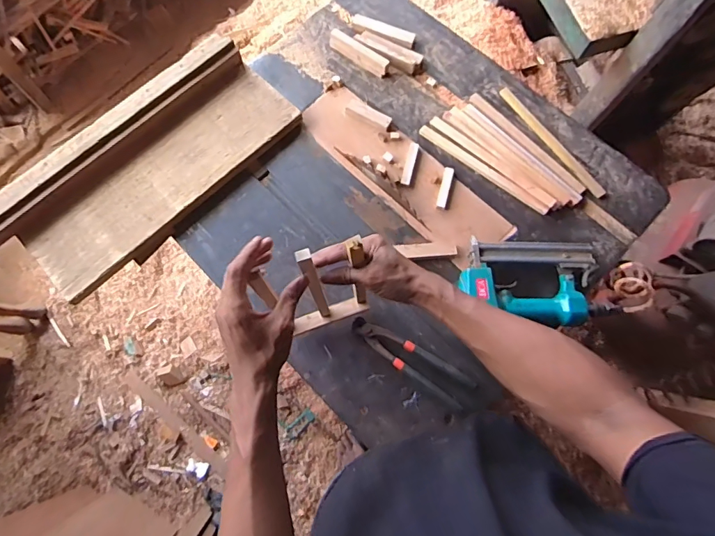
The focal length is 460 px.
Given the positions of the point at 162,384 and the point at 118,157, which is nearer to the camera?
the point at 118,157

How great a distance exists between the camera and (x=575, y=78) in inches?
65.90

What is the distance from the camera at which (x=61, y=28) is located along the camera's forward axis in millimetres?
1665

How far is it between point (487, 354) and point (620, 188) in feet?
1.90

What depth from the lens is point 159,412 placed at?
140.4cm

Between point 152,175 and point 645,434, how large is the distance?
0.82m

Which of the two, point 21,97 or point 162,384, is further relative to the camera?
point 21,97

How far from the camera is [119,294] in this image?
5.014ft

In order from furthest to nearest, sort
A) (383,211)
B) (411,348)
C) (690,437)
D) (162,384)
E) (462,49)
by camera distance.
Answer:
(162,384), (462,49), (383,211), (411,348), (690,437)

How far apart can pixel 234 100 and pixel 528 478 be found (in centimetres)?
81.3

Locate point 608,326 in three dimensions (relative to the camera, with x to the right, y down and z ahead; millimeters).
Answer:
(758, 178, 1404)

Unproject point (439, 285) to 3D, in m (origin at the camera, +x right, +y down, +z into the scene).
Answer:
(0.092, 0.020, 0.519)

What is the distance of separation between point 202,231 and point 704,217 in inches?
48.84

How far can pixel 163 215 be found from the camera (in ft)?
2.65

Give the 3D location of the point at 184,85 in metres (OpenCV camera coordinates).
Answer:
(-0.339, -0.354, 0.878)

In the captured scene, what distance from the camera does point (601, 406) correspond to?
16.65 inches

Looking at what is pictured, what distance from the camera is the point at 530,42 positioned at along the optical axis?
5.394 feet

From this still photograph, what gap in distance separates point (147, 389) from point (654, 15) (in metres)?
1.73

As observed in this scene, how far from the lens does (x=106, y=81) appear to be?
1911mm

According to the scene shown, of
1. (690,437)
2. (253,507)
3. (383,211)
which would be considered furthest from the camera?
(383,211)

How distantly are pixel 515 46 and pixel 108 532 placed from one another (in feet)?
6.34

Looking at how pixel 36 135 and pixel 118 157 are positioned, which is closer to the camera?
pixel 118 157

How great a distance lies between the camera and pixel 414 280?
1.725 ft
